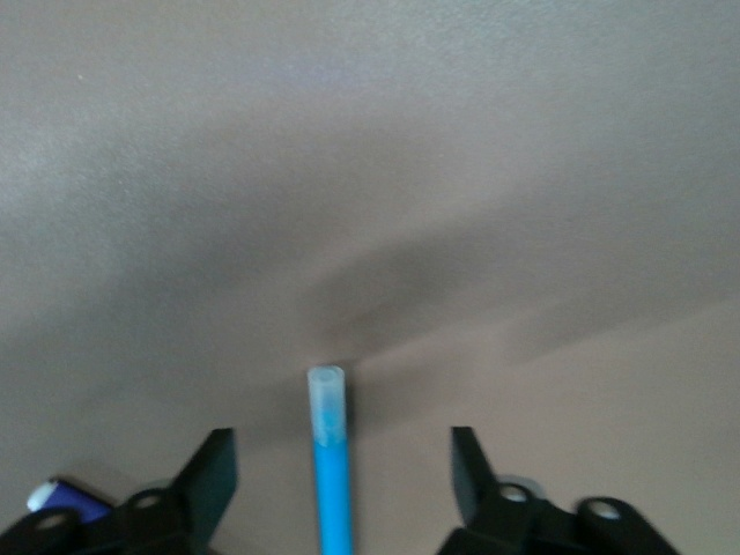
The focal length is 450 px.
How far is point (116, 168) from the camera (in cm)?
16.4
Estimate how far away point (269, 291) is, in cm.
18.5
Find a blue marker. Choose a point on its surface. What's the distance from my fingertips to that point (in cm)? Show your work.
Where the fingertips would meet: pixel (343, 442), depth ≈ 16.4 cm
Blue marker: pixel (325, 378), depth ≈ 19.9 cm
Forward = object depth - fingertip depth = 19.9 - 16.4 = 3.5 cm
Right of the fingertips ≈ -1.0 cm
Down from the fingertips ≈ -1.6 cm
Straight-line distance = √(forward² + right² + down²) = √(3.5² + (-1.0)² + (-1.6)²) = 4.0 cm
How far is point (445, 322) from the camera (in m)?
0.192
